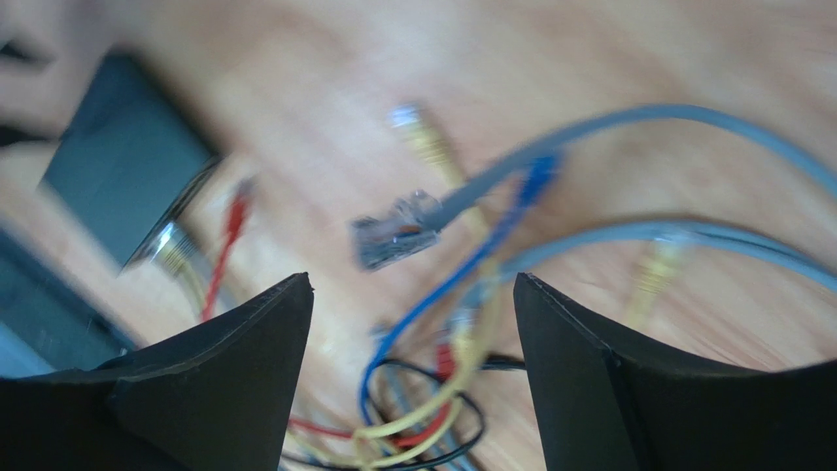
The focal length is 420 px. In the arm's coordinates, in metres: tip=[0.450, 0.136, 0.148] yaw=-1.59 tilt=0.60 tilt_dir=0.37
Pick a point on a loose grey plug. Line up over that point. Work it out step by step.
Loose grey plug: at (393, 234)
Going straight down, the gripper lands at: (466, 197)
Offset right in the image ≈ -0.050 m
Offset up in the image ≈ -0.030 m
Image right, in the arm's axes = (cos(yaw), sin(yaw)) = (cos(-1.59), sin(-1.59)) = (-0.019, -1.000)
Image up, in the arm's axes = (-sin(yaw), cos(yaw)) = (1.000, -0.019)
Move = offset right × image right + offset up × image up = -0.050 × (-0.019, -1.000) + (-0.030) × (1.000, -0.019) = (-0.029, 0.051) m
Target = tip + move = (0.450, 0.136) + (-0.029, 0.051) = (0.421, 0.187) m
Length of the move = √((-0.029)² + 0.051²) = 0.059 m
Already lined up (within 0.02 m)? 0.059 ≥ 0.02, so no
